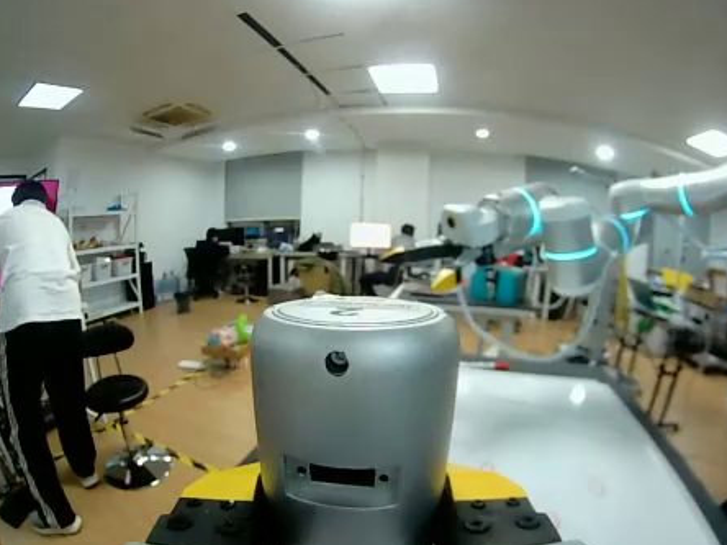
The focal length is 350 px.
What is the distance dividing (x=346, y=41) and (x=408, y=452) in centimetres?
299.0

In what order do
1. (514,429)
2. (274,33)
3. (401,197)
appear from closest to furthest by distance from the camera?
1. (514,429)
2. (274,33)
3. (401,197)

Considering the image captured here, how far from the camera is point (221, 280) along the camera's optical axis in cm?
546.1

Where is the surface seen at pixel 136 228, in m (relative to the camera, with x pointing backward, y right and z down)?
(-4.163, -3.200, -0.733)

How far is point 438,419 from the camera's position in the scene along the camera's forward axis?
0.237 ft

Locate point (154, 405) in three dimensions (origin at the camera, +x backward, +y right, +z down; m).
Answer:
(-1.875, -1.392, 0.836)

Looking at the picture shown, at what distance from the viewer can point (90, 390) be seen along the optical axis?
3.599 feet

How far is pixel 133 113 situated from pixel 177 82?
983 millimetres

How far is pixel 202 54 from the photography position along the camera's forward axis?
89.03 inches

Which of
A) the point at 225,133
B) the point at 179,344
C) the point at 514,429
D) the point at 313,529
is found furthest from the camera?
the point at 225,133

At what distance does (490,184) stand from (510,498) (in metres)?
5.247

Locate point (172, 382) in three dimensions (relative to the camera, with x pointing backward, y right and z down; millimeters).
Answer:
(-2242, -1448, 789)

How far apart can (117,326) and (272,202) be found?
452.5 cm

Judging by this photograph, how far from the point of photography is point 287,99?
353.2cm

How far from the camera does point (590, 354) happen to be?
78.04 inches

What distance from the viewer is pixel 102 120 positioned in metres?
3.007

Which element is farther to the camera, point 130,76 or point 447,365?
point 130,76

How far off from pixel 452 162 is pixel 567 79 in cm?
253.4

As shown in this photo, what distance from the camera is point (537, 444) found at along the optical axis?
422 millimetres

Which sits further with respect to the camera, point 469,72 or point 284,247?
point 284,247

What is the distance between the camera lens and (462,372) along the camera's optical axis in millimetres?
708

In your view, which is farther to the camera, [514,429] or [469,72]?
[469,72]

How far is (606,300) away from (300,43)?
2945mm
